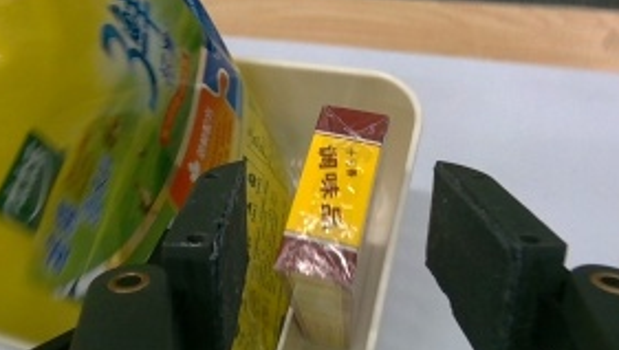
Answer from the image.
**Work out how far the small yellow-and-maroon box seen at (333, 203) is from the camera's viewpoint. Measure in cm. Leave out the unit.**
15.5

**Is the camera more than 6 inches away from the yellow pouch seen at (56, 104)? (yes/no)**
No.

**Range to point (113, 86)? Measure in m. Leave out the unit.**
0.116

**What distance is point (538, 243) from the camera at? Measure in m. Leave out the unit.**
0.072

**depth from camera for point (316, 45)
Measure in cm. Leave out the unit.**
34.0

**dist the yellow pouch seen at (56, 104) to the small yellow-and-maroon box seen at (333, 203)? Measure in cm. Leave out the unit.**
8.6

